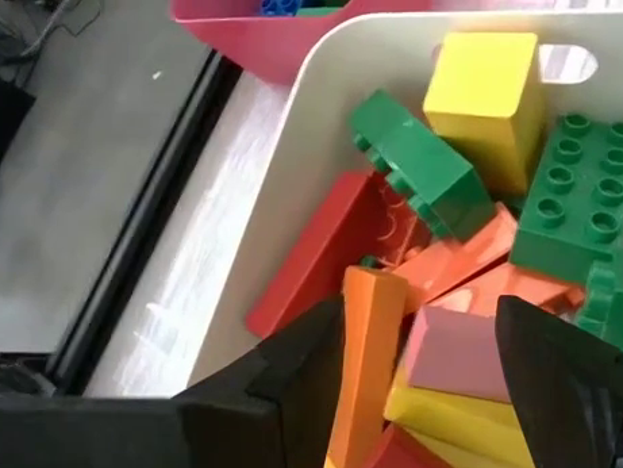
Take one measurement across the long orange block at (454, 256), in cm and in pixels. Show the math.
Physical span ≈ 1.7 cm
Endpoints: (445, 240), (468, 278)
Span in pixels = sqrt((468 - 445)^2 + (278 - 240)^2) = 44 px
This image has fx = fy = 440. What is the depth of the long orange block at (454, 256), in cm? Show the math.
Depth = focal length * physical span / span in pixels = 440 * 1.7 / 44 = 17.0 cm
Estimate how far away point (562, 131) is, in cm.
16.4
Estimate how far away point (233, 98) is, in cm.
30.2
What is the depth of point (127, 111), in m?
1.826
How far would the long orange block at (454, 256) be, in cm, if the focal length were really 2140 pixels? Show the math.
Depth = focal length * physical span / span in pixels = 2140 * 1.7 / 44 = 82.7 cm
